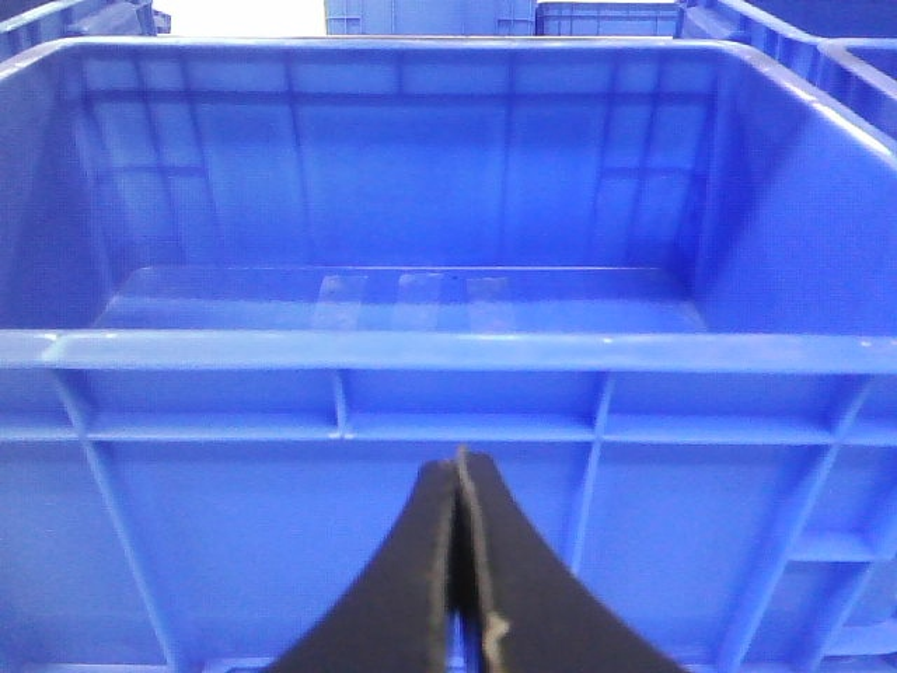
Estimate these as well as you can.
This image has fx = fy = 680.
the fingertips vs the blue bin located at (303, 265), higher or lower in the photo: lower
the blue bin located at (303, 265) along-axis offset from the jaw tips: 36 cm
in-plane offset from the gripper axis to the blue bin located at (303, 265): 10 cm left / 6 cm down
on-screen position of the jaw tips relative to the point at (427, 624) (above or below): above
